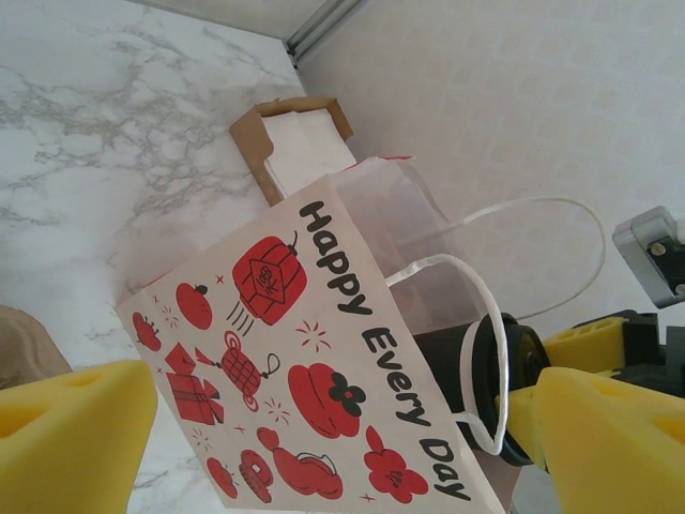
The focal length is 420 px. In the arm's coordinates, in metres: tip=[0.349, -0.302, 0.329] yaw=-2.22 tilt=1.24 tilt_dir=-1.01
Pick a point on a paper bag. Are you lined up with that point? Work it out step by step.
Paper bag: pixel (291, 372)
Going straight down, the gripper lands at: (6, 469)
Error right in the picture: about 0.100 m
Error up in the picture: about 0.055 m
Picture right, in the arm's axes = (cos(yaw), sin(yaw)) = (cos(-2.22), sin(-2.22)) = (-0.605, -0.797)
Picture up, in the arm's axes = (-sin(yaw), cos(yaw)) = (0.797, -0.605)
Move = error right * picture right + error up * picture up = 0.100 * (-0.605, -0.797) + 0.055 * (0.797, -0.605) = (-0.017, -0.113) m
Target = tip + move = (0.349, -0.302) + (-0.017, -0.113) = (0.332, -0.415) m
Distance to move = sqrt((-0.017)^2 + (-0.113)^2) = 0.114 m
Lined up (within 0.02 m)? 0.114 >= 0.02, so no
